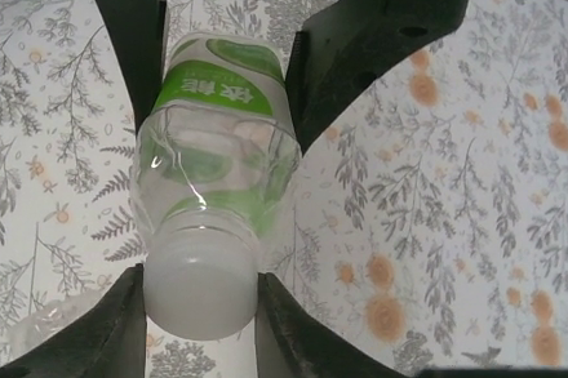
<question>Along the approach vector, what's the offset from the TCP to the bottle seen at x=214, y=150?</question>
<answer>1.5 inches forward.</answer>
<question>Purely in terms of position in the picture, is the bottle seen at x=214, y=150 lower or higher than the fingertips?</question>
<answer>Higher.</answer>
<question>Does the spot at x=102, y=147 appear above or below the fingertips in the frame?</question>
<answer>Above.</answer>
